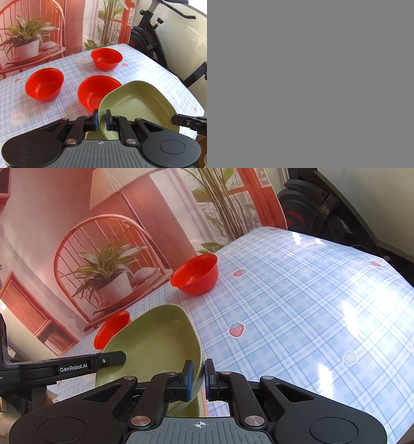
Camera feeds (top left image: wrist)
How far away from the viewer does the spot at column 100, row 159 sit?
Around 4 cm.
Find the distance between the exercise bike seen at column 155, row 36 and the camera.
Maybe 65 cm.
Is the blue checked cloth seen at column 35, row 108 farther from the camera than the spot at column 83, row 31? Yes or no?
no
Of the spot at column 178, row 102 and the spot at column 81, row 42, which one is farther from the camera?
Farther: the spot at column 81, row 42
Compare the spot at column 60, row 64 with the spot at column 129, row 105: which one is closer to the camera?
The spot at column 129, row 105 is nearer.
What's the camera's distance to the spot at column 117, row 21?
Around 59 cm.
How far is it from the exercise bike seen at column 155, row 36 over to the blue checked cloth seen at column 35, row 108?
Around 85 cm.
